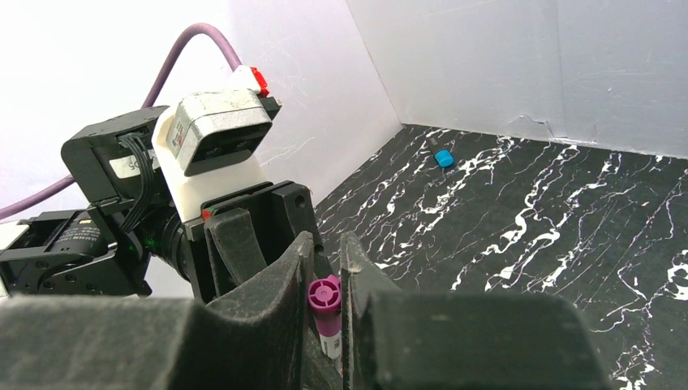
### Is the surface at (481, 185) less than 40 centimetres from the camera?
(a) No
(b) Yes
a

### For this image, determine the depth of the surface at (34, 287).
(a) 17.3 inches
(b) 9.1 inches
b

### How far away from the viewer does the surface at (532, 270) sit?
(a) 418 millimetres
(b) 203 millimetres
a

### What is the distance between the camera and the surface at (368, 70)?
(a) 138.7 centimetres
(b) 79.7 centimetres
b

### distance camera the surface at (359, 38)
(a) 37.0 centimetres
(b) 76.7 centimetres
b

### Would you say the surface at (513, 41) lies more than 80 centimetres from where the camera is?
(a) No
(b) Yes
a

